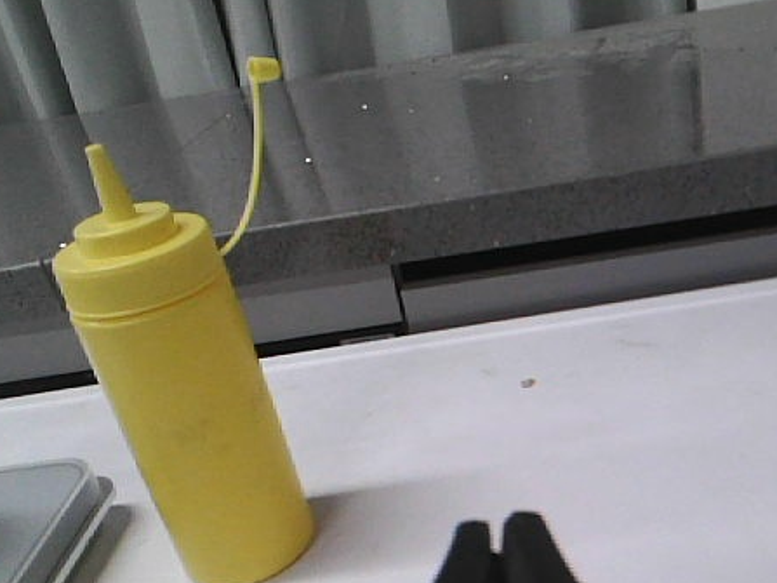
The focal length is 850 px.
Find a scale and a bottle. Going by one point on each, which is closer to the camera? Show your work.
Scale: at (23, 522), depth ≈ 40.8 cm
Bottle: at (159, 319), depth ≈ 32.1 cm
Depths: 32.1 < 40.8
Closer: bottle
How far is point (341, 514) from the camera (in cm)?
43.4
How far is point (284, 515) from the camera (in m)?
0.39
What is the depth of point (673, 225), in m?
0.60
